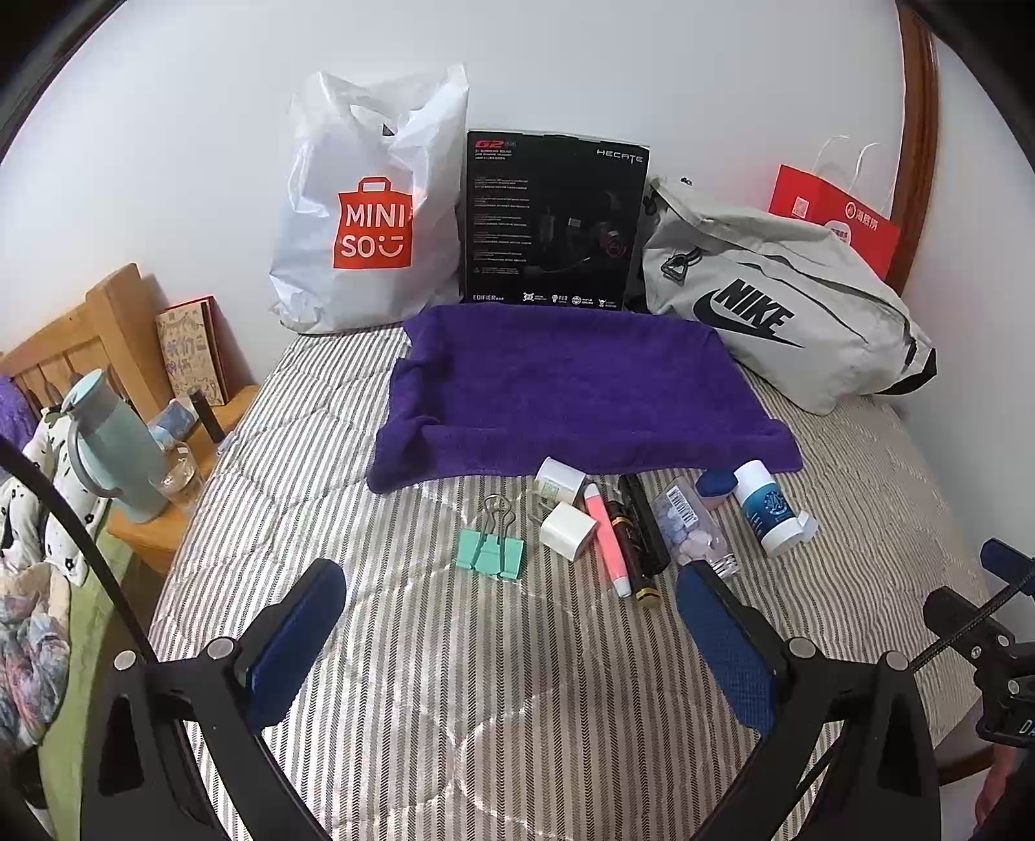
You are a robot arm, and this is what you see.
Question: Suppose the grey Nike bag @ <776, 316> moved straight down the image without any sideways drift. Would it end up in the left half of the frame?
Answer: no

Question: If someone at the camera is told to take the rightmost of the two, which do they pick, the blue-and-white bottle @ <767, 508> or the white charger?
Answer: the blue-and-white bottle

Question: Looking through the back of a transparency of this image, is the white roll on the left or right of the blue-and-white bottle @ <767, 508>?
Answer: right

